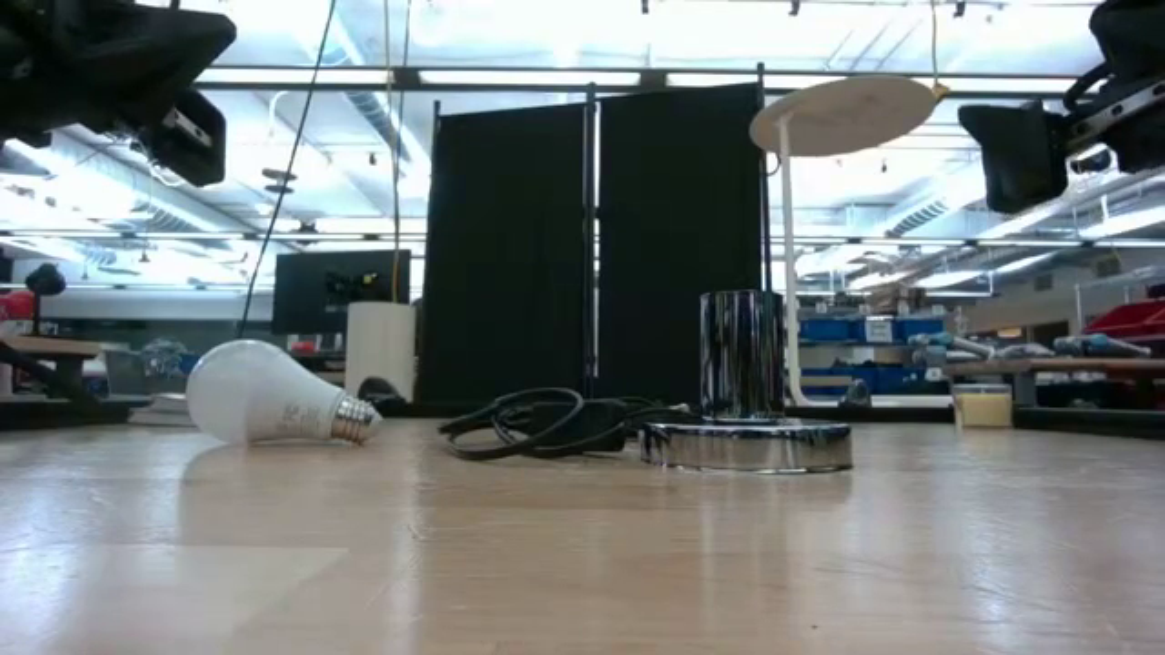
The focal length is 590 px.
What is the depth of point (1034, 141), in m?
0.364
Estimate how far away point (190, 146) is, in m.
0.418
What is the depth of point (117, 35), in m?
0.328
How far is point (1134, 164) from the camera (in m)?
0.340
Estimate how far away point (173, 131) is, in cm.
40.2
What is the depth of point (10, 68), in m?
0.321
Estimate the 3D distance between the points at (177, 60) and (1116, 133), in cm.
54.3
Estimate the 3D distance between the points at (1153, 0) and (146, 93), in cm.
57.6
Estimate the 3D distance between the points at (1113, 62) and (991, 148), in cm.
9.4
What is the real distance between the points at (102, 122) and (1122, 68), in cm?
61.2
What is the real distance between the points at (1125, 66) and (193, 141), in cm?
60.0
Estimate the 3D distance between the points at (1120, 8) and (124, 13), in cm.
57.1
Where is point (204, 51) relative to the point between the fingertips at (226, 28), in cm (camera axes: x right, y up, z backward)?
-1.2, -1.4, 0.0
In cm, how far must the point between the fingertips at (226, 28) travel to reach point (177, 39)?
2.6
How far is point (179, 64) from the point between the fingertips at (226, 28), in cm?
3.5
